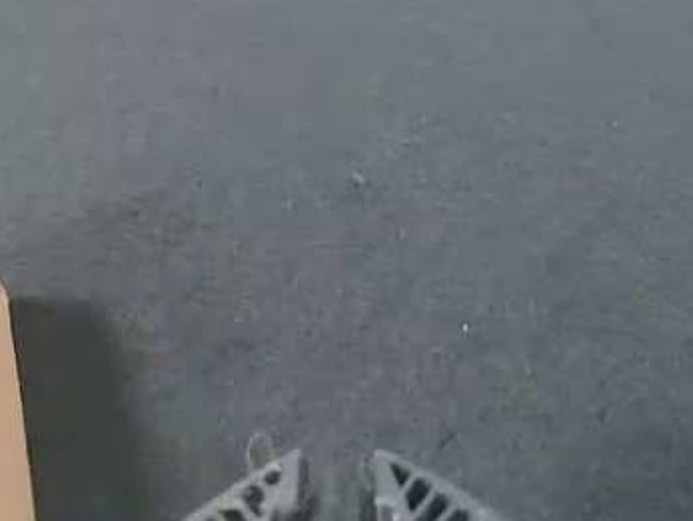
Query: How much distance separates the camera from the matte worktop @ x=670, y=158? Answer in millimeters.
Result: ~254 millimeters.
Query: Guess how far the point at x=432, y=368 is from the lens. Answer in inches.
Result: ~9.1 inches.
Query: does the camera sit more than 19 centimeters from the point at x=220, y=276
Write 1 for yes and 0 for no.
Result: 1
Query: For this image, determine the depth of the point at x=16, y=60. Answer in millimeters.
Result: ~340 millimeters.
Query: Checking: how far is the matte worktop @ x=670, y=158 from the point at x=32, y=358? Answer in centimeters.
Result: ~18.8 centimeters.
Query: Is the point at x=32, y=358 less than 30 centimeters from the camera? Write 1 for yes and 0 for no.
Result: 1
